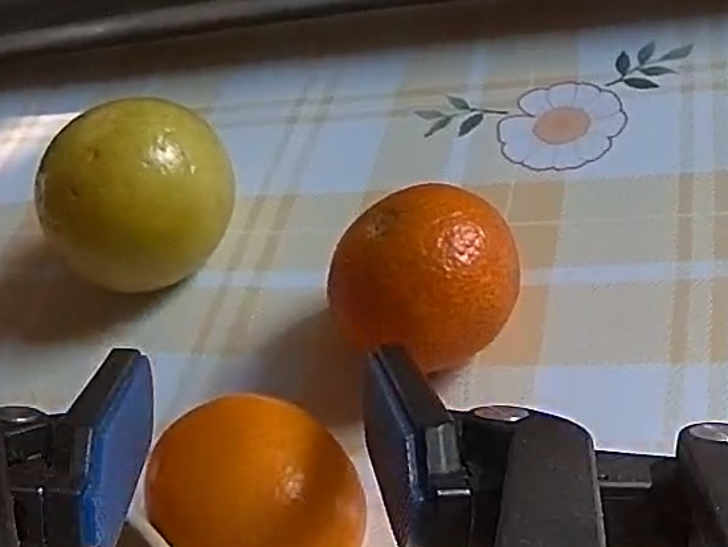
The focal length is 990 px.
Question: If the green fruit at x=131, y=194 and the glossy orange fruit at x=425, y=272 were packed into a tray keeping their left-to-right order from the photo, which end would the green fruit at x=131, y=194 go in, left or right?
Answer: Left.

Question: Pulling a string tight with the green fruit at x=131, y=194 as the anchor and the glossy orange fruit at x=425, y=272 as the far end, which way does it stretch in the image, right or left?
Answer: Right.

